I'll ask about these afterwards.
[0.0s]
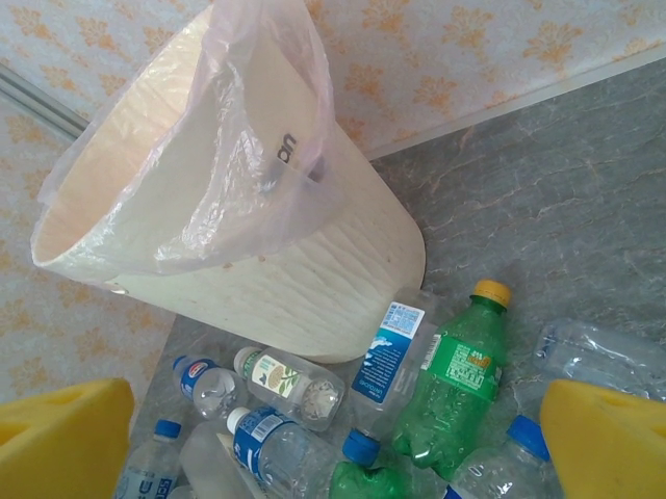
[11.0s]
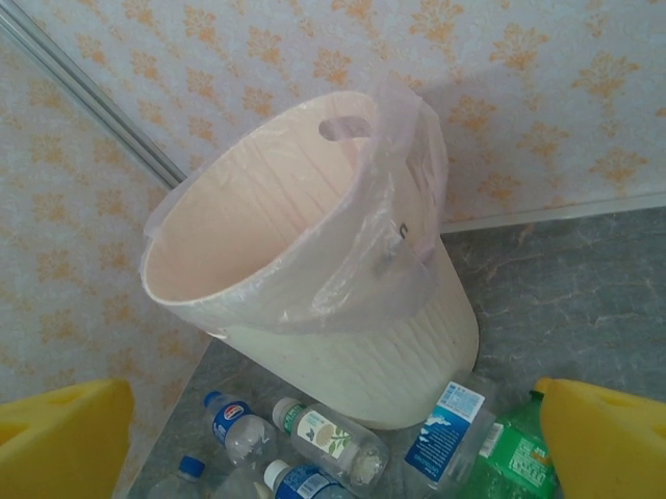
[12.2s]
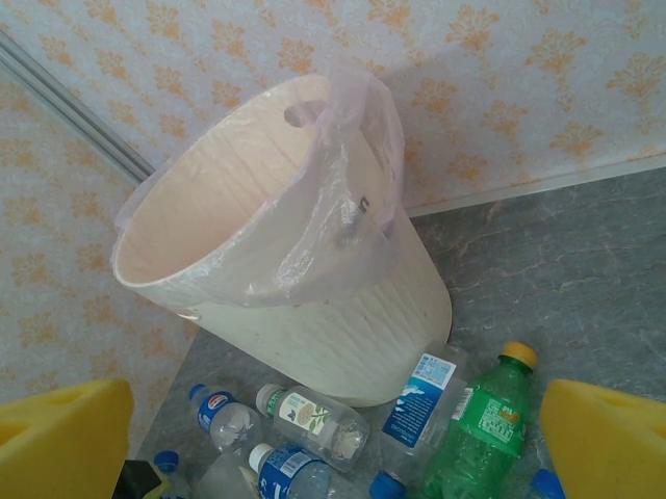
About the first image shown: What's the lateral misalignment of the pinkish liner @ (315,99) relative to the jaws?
It's 1.6 cm to the left.
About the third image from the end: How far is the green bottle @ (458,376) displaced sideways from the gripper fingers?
Roughly 9.2 cm to the right.
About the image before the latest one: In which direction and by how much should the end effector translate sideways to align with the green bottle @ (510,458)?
For the green bottle @ (510,458): 14.2 cm to the right.
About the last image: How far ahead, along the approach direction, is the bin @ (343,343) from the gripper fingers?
Approx. 23.0 cm.
